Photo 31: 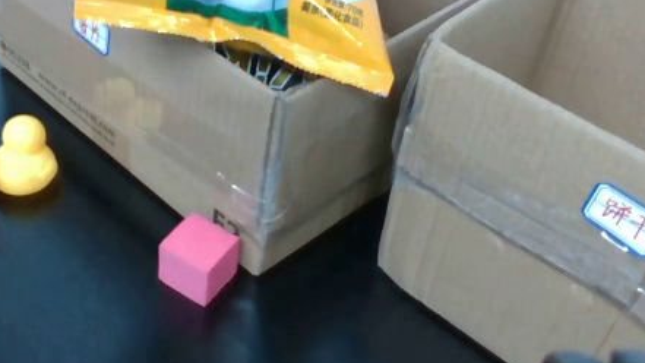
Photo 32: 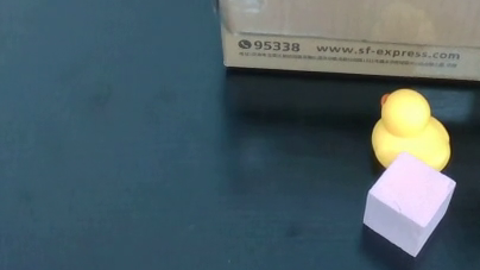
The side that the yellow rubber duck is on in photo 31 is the left.
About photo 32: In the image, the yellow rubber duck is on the right.
